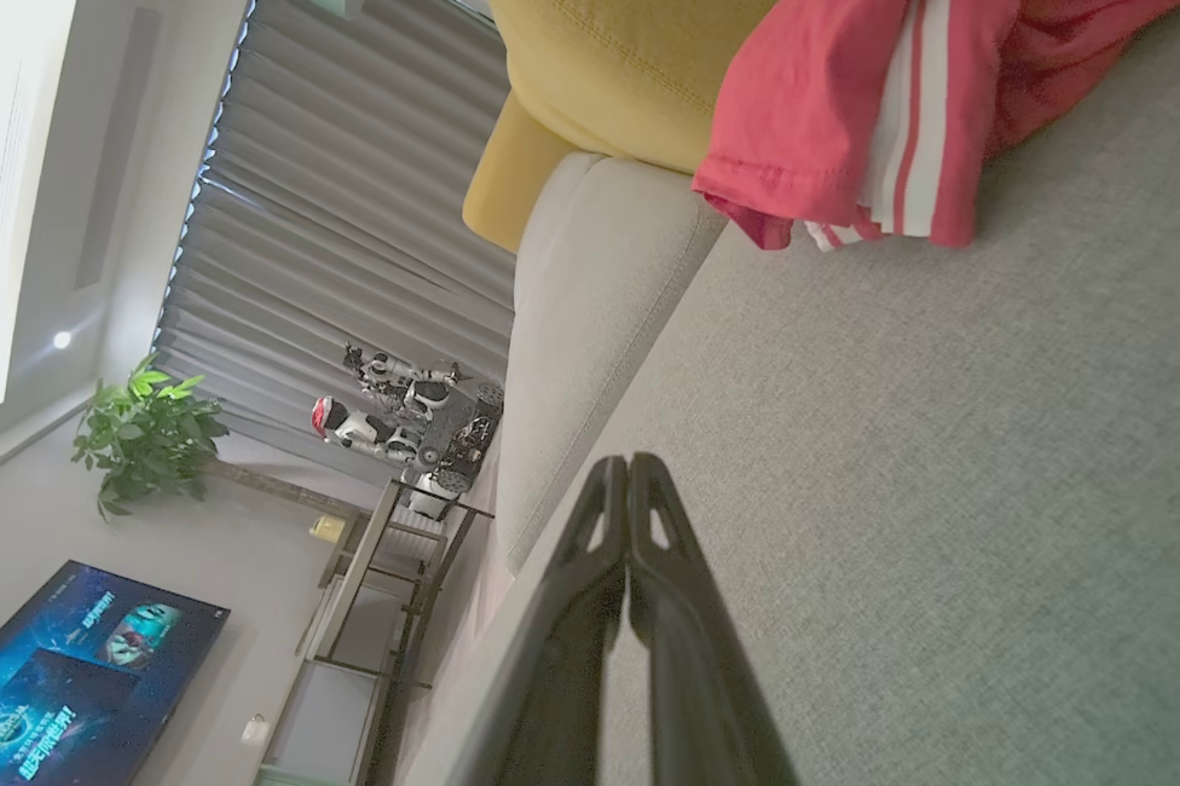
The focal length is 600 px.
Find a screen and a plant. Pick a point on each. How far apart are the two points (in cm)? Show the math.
Screen: pixel (29, 693), depth ~ 212.1 cm
Plant: pixel (144, 433), depth ~ 307.4 cm
Gap in the image plane ~ 100.8 cm
Depth gap = 307.4 - 212.1 = 95.3 cm
Straight-line distance = sqrt(gap in the image plane**2 + depth gap**2) = sqrt(100.8**2 + 95.3**2) = 138.7 cm
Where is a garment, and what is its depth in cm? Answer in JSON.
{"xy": [888, 77], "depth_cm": 19.2}
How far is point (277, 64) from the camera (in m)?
3.210
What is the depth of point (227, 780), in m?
2.211
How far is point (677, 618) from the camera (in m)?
0.071
